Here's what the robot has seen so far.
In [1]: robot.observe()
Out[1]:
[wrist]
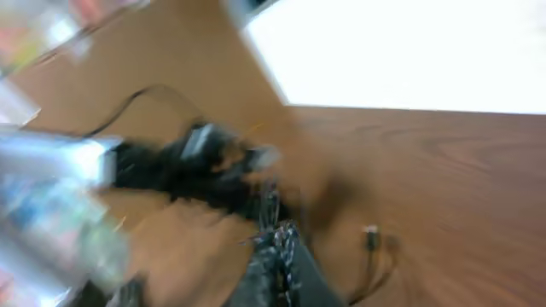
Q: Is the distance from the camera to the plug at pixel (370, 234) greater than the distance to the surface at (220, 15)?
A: no
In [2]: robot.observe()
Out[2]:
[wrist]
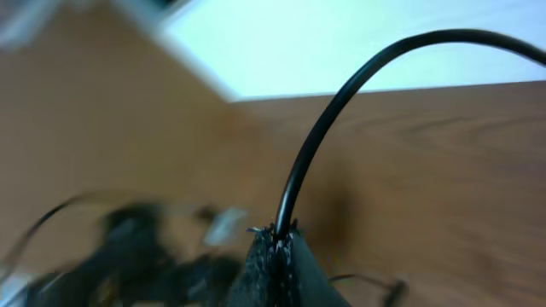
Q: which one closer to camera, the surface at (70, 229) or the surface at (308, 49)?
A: the surface at (308, 49)
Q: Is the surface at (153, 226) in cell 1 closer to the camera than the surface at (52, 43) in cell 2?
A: no
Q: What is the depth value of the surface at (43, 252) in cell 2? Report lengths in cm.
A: 76.5 cm
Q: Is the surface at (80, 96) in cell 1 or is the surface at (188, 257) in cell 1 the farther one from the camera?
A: the surface at (80, 96) in cell 1
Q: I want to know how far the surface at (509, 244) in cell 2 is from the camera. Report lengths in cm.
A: 33.3 cm
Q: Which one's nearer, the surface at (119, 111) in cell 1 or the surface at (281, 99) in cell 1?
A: the surface at (119, 111) in cell 1
